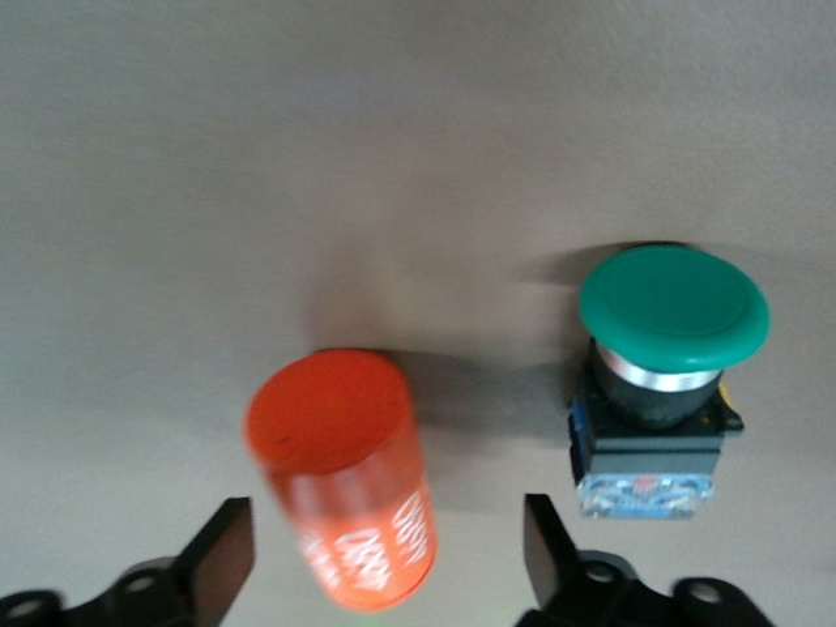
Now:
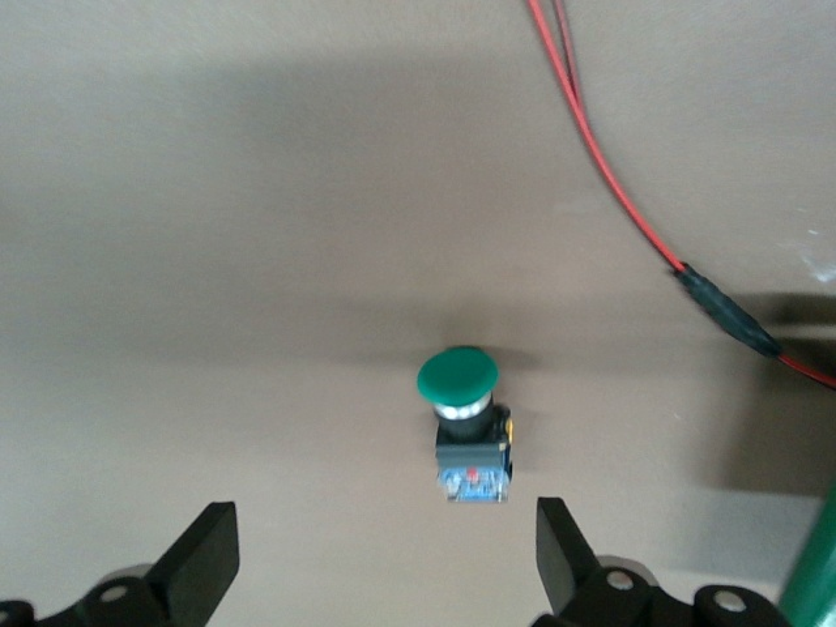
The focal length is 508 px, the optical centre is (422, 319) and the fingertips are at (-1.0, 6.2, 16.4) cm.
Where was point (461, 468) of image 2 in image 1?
[632, 472]
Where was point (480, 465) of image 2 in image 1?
[666, 470]
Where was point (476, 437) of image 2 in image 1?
[674, 423]
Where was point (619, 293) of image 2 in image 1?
out of view
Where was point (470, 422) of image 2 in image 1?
[679, 398]
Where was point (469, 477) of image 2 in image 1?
[639, 485]
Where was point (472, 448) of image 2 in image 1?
[664, 443]
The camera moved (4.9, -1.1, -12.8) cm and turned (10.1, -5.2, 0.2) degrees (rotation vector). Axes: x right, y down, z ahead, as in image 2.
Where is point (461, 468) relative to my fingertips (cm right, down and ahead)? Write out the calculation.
In image 1: (632, 472)
Lens distortion: small
With the camera's turn undone = (632, 472) rotated by (-10.1, 5.2, -0.2) degrees = (708, 585)
Disparity in x = 708 - 461 = 247 px
Pixels from centre = 708 - 422 = 286 px
Depth = (focal length * move right - pixels from centre * move ahead) / disparity = (508 * 4.9 - 286 * (-12.8)) / 247 = (2489.2 - (-3660.8)) / 247 = 6150 / 247 = 24.9 cm
Right of the camera = (x - centre x) * depth / focal length = (461 - 422) * 24.9 / 508 = 1.9 cm
Down from the camera = (y - centre y) * depth / focal length = (468 - 319) * 24.9 / 508 = 7.3 cm
Offset = (right, down, depth) - fingertips = (1.9, 7.3, 24.9) - (-1.0, 6.2, 16.4) = (2.9, 1.1, 8.5) cm
Between the fingers? no
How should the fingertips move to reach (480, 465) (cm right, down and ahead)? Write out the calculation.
In image 1: (666, 470)
Lens distortion: small
With the camera's turn undone = (666, 470) rotated by (-10.1, 5.2, -0.2) degrees = (748, 584)
Disparity in x = 748 - 480 = 268 px
Pixels from centre = 748 - 422 = 326 px
Depth = (focal length * move right - pixels from centre * move ahead) / disparity = (508 * 4.9 - 326 * (-12.8)) / 268 = (2489.2 - (-4172.8)) / 268 = 6662 / 268 = 24.9 cm
Right of the camera = (x - centre x) * depth / focal length = (480 - 422) * 24.9 / 508 = 2.8 cm
Down from the camera = (y - centre y) * depth / focal length = (465 - 319) * 24.9 / 508 = 7.2 cm
Offset = (right, down, depth) - fingertips = (2.8, 7.2, 24.9) - (-1.0, 6.2, 16.4) = (3.8, 1.0, 8.5) cm
Between the fingers? no
